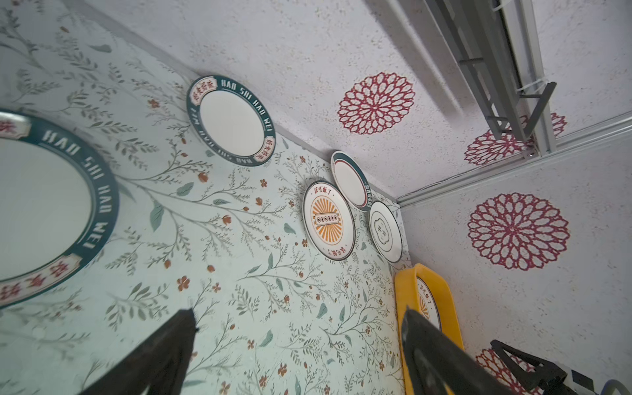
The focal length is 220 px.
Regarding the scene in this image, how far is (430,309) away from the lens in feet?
2.171

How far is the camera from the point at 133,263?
0.868 ft

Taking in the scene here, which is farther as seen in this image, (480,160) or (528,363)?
(480,160)

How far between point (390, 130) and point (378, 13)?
11.03 inches

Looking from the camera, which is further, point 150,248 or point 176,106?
point 176,106

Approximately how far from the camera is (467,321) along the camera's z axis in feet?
2.146

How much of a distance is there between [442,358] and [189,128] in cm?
40.5

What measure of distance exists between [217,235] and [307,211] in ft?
0.660

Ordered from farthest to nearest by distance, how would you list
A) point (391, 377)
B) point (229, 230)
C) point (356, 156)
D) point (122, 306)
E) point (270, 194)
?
point (356, 156) → point (391, 377) → point (270, 194) → point (229, 230) → point (122, 306)

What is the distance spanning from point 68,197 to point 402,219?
3.101 feet

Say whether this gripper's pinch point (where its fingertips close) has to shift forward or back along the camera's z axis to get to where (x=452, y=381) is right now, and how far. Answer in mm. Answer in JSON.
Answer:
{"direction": "back", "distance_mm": 29}

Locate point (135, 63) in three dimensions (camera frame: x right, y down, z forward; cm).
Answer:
(-25.2, -19.4, 34.5)

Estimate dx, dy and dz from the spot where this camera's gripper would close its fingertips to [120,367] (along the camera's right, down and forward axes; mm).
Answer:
(-52, -3, -29)

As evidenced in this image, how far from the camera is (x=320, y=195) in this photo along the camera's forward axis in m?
0.533

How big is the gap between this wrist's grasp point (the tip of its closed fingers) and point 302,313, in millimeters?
336

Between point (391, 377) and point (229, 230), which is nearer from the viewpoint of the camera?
point (229, 230)

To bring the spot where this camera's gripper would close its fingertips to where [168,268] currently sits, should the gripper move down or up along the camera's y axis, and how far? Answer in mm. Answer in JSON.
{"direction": "down", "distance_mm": 37}

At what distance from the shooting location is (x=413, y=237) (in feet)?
2.754

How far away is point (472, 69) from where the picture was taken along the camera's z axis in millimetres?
328

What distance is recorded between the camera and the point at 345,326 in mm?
457

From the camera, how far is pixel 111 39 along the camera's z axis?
0.331 m

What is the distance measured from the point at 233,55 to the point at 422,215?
797 millimetres

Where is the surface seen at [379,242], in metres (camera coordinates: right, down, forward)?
(0.241, 0.128, 0.645)

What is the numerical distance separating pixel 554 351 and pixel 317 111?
775 millimetres

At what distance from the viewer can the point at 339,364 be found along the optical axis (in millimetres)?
415

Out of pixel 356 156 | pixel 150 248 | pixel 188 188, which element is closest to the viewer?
pixel 150 248

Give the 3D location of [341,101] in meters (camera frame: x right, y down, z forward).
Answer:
(0.103, -0.205, 0.508)
